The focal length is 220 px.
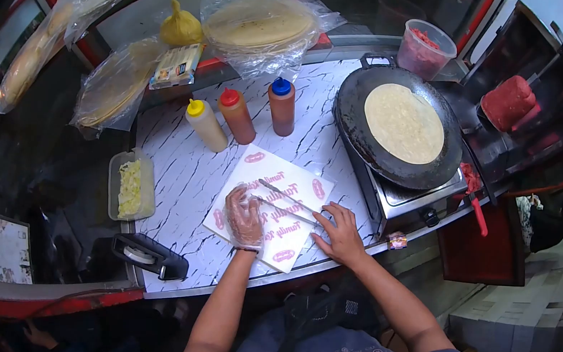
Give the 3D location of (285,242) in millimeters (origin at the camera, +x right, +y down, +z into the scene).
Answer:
(10, 160, 517)

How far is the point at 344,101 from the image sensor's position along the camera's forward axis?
0.453 metres

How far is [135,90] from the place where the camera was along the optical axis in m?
0.356

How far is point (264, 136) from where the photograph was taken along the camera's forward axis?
0.612 m

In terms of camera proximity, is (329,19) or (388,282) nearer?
(329,19)

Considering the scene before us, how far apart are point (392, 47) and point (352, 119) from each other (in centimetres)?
55.2

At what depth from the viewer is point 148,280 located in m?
0.498

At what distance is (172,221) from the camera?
1.806ft

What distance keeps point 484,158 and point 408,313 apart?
615mm

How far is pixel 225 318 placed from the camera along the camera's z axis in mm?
373

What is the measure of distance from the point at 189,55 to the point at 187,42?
7.0cm

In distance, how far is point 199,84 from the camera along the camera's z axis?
66.9 centimetres

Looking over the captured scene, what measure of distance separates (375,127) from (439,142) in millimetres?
176

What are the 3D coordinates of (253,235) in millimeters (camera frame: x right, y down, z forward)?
(-60, 128, 461)

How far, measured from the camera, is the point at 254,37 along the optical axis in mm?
341

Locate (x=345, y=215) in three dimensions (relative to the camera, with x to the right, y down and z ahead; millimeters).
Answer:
(146, 89, 483)

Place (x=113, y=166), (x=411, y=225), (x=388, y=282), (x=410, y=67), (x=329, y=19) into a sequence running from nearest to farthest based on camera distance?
(x=329, y=19), (x=388, y=282), (x=411, y=225), (x=113, y=166), (x=410, y=67)

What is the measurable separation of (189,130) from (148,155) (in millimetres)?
159

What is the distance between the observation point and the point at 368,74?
482mm

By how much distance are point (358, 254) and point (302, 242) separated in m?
0.137

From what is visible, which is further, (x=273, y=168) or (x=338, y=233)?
(x=273, y=168)

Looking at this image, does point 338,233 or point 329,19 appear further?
point 338,233

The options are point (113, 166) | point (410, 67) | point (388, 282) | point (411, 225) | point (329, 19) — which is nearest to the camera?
point (329, 19)
